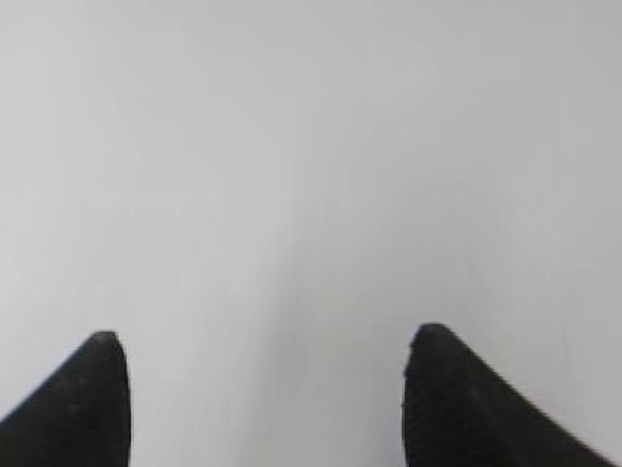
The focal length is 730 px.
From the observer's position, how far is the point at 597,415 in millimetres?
306

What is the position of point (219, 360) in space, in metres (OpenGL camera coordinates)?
(-0.035, -0.049, -0.277)

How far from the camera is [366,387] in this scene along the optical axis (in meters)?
0.288

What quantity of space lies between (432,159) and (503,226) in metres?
0.040

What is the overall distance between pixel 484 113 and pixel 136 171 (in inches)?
5.68

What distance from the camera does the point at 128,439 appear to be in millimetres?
116

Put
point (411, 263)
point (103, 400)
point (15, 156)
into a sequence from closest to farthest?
point (103, 400), point (15, 156), point (411, 263)

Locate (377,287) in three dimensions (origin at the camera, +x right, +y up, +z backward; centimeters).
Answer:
(2.6, -2.2, -29.2)

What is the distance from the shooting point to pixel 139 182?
0.276 m

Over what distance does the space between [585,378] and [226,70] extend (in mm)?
192

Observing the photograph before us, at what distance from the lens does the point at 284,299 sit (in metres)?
0.284

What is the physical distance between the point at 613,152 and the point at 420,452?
0.242 m

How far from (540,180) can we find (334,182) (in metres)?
0.088

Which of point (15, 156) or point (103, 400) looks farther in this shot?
point (15, 156)

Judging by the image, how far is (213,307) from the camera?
10.95 inches

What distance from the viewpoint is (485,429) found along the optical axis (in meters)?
0.089

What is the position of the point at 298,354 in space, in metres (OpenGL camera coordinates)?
(-0.005, -0.047, -0.283)

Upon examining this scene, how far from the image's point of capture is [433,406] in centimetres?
10.6

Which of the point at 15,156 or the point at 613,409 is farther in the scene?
the point at 613,409

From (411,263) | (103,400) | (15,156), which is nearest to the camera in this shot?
(103,400)

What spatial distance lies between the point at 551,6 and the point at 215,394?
0.214 m

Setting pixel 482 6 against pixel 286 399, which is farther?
pixel 482 6

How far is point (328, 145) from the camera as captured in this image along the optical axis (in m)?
0.292
